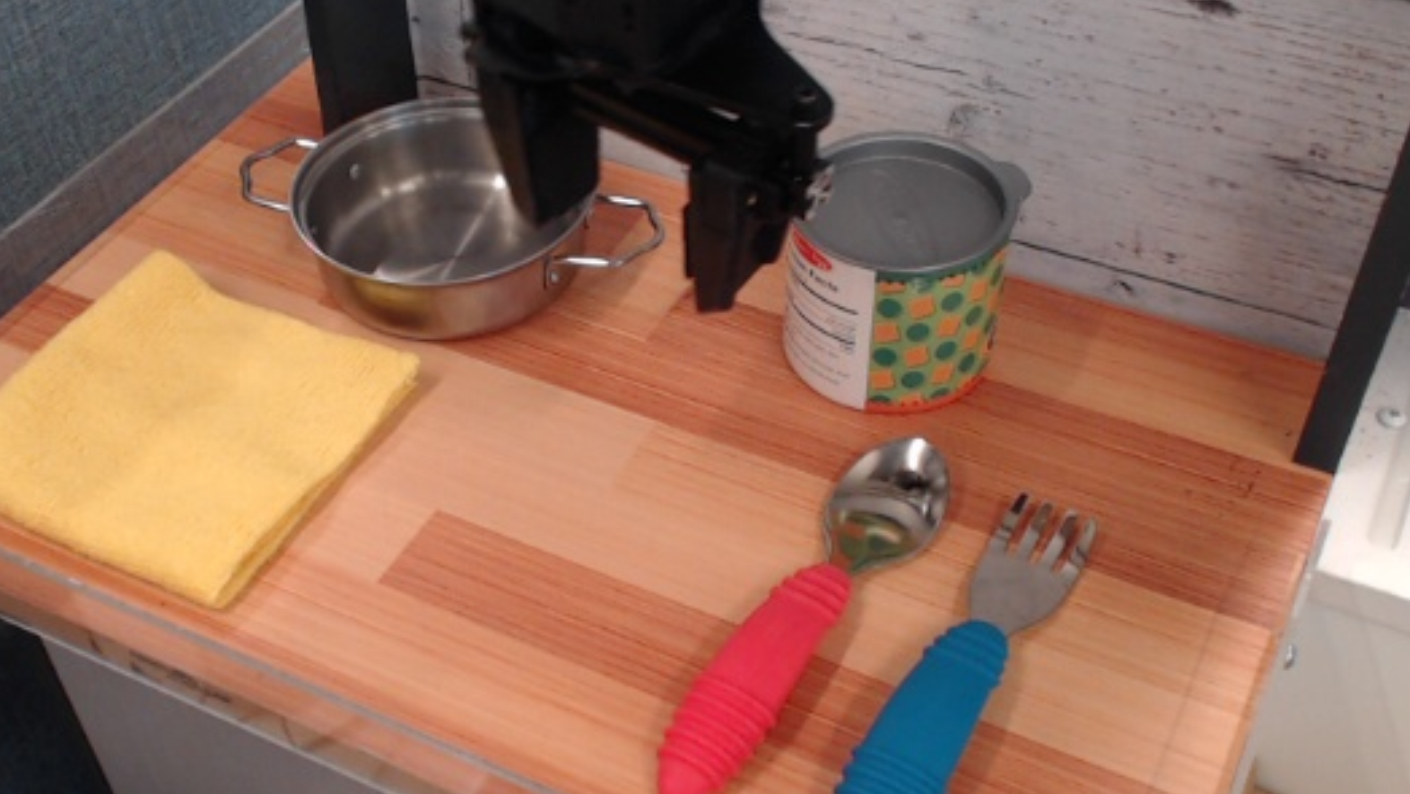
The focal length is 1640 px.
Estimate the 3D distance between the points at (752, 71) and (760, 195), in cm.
2.8
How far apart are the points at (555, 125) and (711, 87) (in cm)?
6.5
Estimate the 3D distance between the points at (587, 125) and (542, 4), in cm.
5.0
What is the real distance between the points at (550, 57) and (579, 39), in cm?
2.9
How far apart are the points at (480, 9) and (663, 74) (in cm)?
6.1
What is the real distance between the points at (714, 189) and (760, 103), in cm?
2.3
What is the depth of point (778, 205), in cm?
36.8
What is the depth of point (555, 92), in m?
0.392
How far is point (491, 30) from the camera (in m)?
0.391
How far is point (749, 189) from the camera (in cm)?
36.1
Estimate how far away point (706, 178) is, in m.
0.362
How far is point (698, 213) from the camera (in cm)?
37.3
